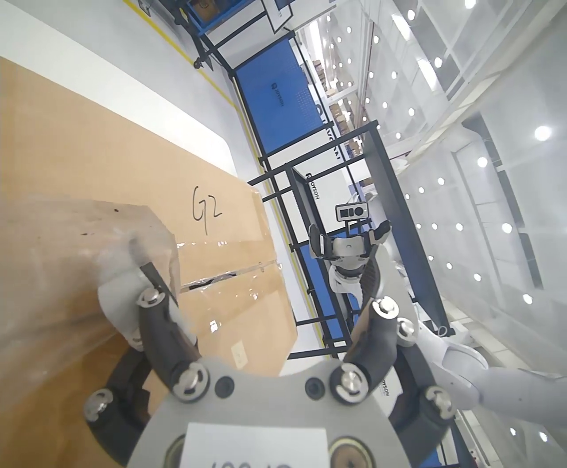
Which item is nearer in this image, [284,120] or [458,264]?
[284,120]

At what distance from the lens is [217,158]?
612mm

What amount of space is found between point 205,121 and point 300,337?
2525mm

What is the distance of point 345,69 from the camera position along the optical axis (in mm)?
4349

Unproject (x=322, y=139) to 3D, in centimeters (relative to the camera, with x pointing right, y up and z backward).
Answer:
(72.6, 138.6, -296.4)

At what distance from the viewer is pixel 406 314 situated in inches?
3.31

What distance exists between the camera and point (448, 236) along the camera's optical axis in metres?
4.560

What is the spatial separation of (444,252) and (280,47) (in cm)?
525.2

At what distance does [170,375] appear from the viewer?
0.061 m

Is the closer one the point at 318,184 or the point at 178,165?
the point at 178,165

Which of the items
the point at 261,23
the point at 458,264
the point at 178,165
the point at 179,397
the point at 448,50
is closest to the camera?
the point at 179,397

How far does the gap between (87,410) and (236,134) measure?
3.035m

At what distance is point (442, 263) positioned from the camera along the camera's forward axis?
188.32 inches

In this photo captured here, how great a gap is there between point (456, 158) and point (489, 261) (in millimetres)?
2256

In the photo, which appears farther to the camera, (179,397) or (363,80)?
(363,80)

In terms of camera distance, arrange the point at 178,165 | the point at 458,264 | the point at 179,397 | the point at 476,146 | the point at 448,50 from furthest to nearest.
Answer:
the point at 458,264 > the point at 476,146 > the point at 448,50 > the point at 178,165 > the point at 179,397

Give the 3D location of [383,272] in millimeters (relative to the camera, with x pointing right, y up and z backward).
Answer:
(55, -17, -102)

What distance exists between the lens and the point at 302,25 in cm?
286.0

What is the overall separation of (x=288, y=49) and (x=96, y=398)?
4.102 metres

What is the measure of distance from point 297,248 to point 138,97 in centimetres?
295.4

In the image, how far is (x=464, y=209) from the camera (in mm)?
4235

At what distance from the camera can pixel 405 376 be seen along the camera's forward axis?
72mm

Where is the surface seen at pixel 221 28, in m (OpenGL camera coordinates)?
(-0.649, 2.763, -2.630)
